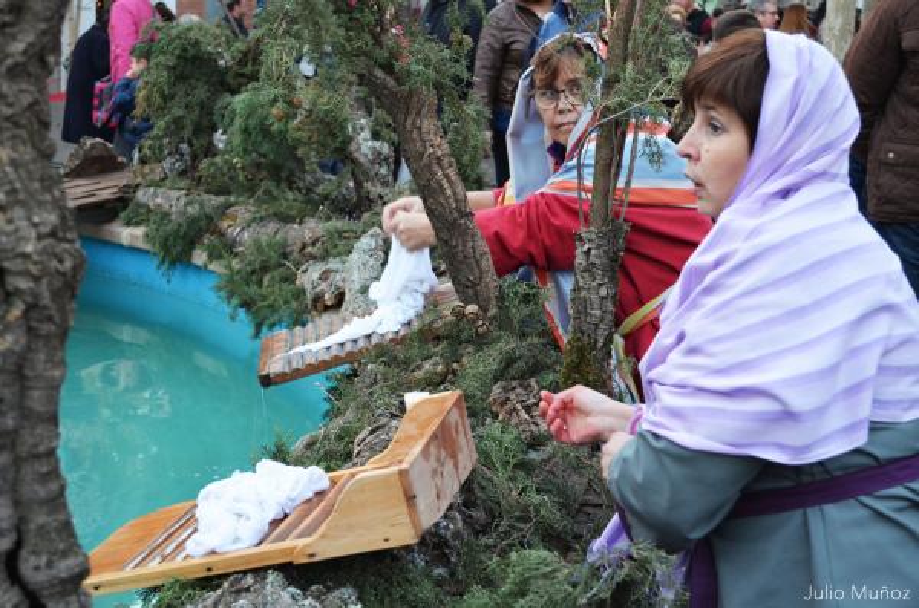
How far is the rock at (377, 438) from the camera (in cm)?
361.1
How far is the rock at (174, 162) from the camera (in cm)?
921.1
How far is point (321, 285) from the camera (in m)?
6.383
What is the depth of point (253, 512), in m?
2.986
